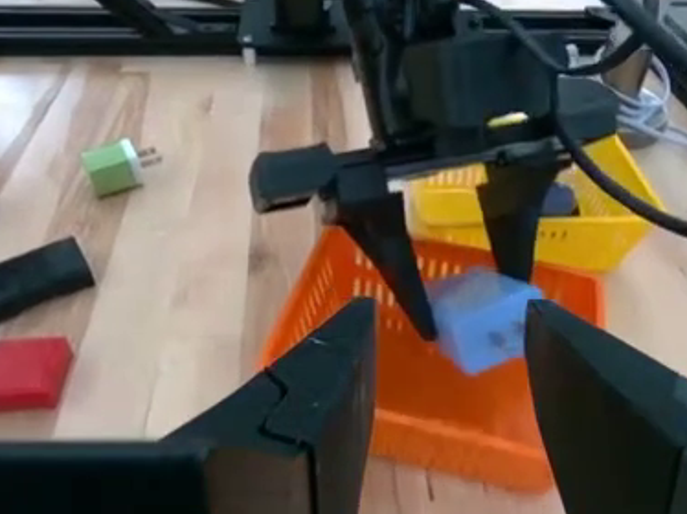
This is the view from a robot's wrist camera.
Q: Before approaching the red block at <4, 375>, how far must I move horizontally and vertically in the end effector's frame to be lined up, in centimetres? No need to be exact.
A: To center the red block at <4, 375> on the tool axis, the gripper moves 21 cm to the left and 12 cm down.
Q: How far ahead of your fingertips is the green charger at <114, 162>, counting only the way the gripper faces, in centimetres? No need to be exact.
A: Approximately 31 cm.
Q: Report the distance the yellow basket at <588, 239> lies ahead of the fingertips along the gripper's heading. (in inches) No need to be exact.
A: 10 in forward.
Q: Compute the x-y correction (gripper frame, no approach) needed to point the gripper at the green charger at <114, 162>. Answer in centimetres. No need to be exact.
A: Move 21 cm to the left and 5 cm down.
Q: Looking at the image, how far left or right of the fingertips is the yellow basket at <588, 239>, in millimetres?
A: Roughly 107 mm to the right.
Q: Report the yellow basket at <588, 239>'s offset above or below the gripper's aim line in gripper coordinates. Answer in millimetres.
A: You'd move 82 mm down.
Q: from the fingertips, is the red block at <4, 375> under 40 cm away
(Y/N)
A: Y.
